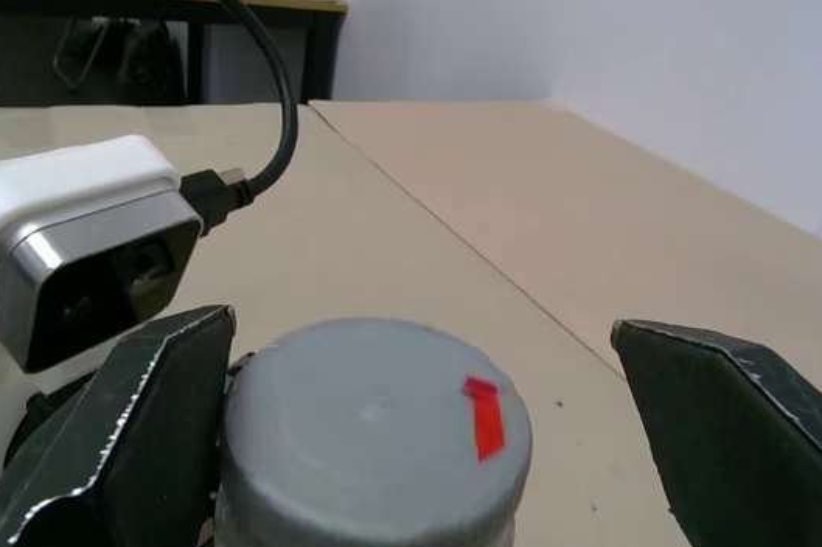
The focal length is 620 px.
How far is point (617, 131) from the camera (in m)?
0.790
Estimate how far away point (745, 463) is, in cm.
7.0
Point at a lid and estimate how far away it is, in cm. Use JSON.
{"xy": [373, 428], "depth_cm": 8.2}
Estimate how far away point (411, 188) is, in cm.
55.3
